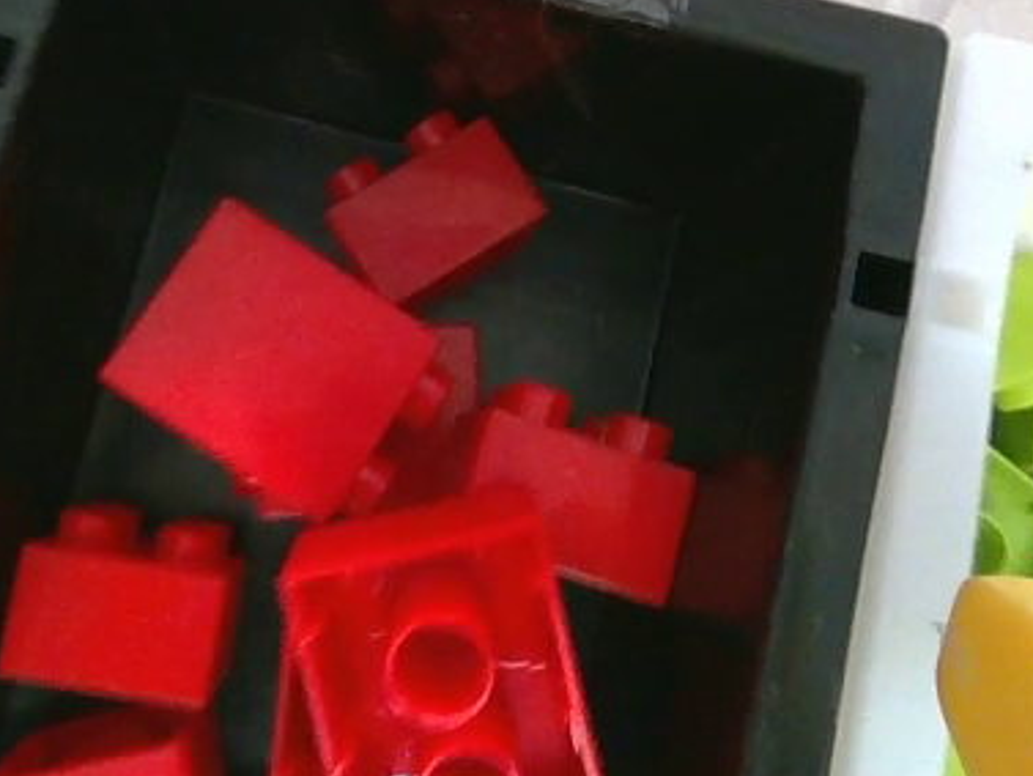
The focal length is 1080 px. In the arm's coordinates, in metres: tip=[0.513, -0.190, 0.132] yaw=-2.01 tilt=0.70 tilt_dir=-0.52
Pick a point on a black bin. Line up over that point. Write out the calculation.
Black bin: at (782, 26)
Going straight down, the gripper lands at: (380, 600)
Error right in the image ≈ 0.050 m
Error up in the image ≈ 0.069 m
Image right, in the arm's axes = (cos(yaw), sin(yaw)) = (cos(-2.01), sin(-2.01)) = (-0.425, -0.905)
Image up, in the arm's axes = (-sin(yaw), cos(yaw)) = (0.905, -0.425)
Move = error right · image right + error up · image up = 0.050 · (-0.425, -0.905) + 0.069 · (0.905, -0.425) = (0.041, -0.075) m
Target = tip + move = (0.513, -0.190) + (0.041, -0.075) = (0.554, -0.265) m
Distance to move = √(0.041² + (-0.075)²) = 0.085 m
Lined up already (within 0.02 m)? 0.085 ≥ 0.02, so no
